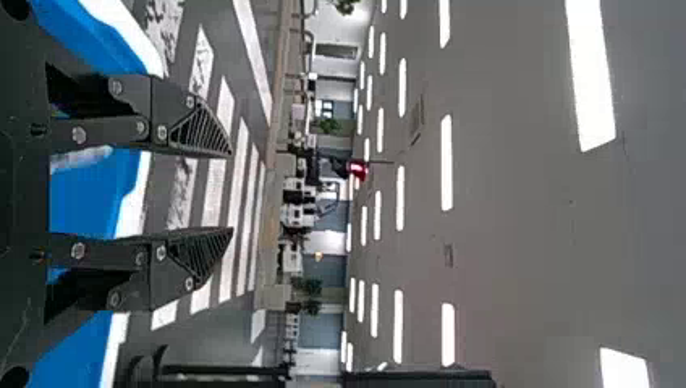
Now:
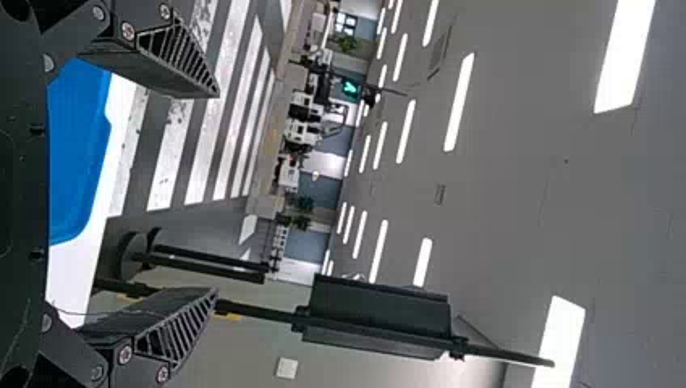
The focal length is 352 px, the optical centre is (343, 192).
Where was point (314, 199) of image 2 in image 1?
[321, 280]
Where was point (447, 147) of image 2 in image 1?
[445, 207]
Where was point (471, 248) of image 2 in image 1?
[496, 306]
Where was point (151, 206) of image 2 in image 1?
[155, 323]
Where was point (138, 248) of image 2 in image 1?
[145, 374]
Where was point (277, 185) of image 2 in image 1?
[282, 272]
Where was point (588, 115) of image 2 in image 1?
[576, 154]
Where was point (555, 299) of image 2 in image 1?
[605, 352]
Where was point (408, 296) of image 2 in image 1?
[451, 379]
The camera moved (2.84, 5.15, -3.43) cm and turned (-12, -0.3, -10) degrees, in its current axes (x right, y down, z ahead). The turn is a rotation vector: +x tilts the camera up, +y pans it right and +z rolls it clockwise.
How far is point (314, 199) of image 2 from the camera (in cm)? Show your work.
Match in image 1: (321, 280)
Lens distortion: small
With the camera's turn undone = (321, 280) rotated by (12, 0.3, 10) degrees = (315, 200)
Disparity in x = 315 - 314 = 1 px, too small to triangulate
Estimated depth ~ 1189.6 cm
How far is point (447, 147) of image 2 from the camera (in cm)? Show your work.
Match in image 1: (445, 207)
Lens distortion: small
With the camera's turn undone = (445, 207) rotated by (12, 0.3, 10) degrees = (450, 151)
Disparity in y = 151 - 147 = 4 px, too small to triangulate
Estimated depth ~ 442.4 cm
